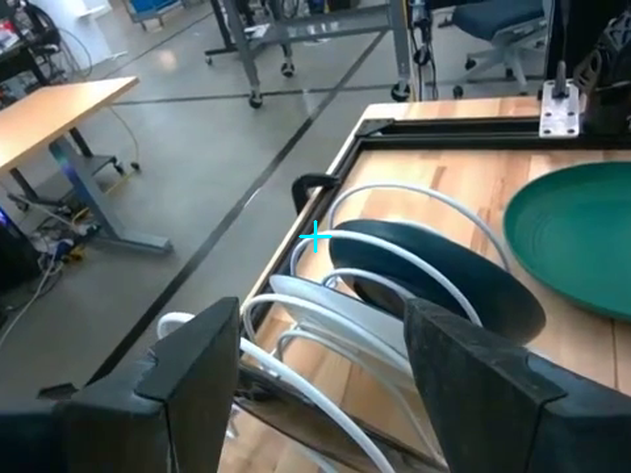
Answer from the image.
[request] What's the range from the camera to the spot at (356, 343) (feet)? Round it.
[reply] 1 ft
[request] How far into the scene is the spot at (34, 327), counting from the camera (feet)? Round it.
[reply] 6 ft
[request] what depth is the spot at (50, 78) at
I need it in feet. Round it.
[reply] 8 ft
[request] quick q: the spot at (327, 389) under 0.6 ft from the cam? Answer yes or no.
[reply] no
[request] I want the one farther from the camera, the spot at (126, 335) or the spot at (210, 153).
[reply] the spot at (210, 153)
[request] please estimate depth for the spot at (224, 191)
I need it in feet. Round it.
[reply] 8 ft
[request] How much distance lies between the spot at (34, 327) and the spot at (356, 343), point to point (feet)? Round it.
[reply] 7 ft
